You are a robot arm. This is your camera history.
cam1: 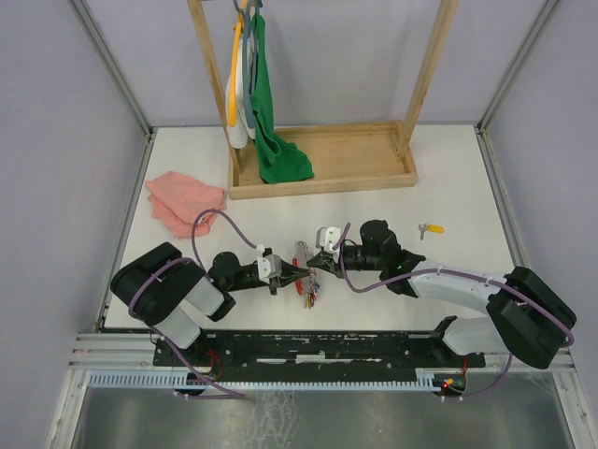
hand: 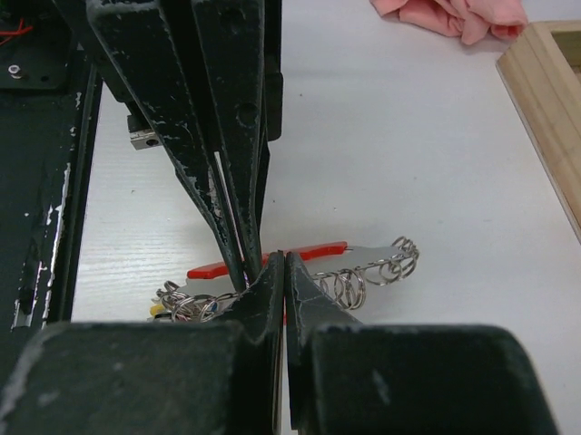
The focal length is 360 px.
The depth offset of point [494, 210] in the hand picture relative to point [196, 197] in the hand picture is 16.6 cm.
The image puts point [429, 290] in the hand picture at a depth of 27.1 cm.
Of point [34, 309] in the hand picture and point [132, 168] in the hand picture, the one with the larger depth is point [132, 168] in the hand picture.
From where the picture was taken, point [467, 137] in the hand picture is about 33.2 cm away.
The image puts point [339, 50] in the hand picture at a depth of 35.3 cm.
